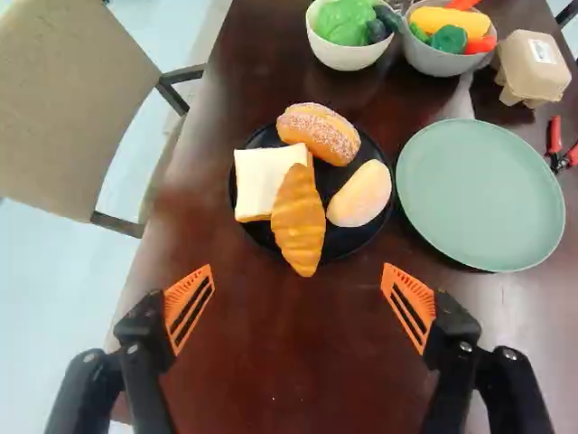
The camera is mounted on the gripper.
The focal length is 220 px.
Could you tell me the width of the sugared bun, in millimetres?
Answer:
66mm
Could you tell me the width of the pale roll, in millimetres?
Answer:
62mm
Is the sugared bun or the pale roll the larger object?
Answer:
The sugared bun
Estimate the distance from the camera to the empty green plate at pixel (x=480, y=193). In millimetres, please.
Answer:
337mm
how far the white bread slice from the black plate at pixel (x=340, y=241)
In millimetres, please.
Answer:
146mm
